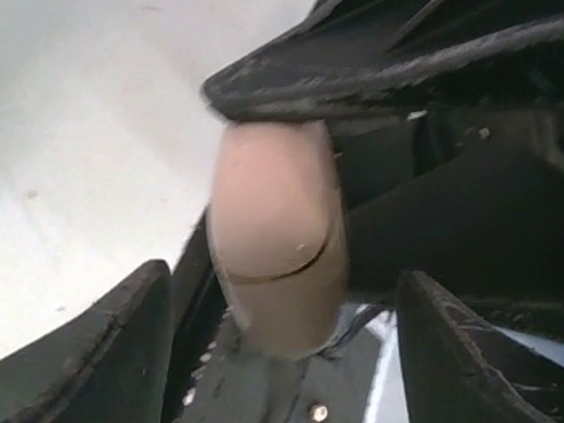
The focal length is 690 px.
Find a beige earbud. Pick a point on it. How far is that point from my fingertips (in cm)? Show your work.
Where the fingertips would meet: pixel (280, 282), depth ≈ 14.9 cm
Beige earbud: pixel (274, 215), depth ≈ 12.0 cm
Ahead = object depth - fingertip depth = 12.0 - 14.9 = -2.9 cm
Right of the fingertips ≈ 0.0 cm
Down from the fingertips ≈ -1.5 cm
Total distance = √(ahead² + right² + down²) = √((-2.9)² + 0.0² + (-1.5)²) = 3.3 cm
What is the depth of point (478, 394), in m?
0.085
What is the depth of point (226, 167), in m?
0.124
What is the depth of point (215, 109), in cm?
13.5
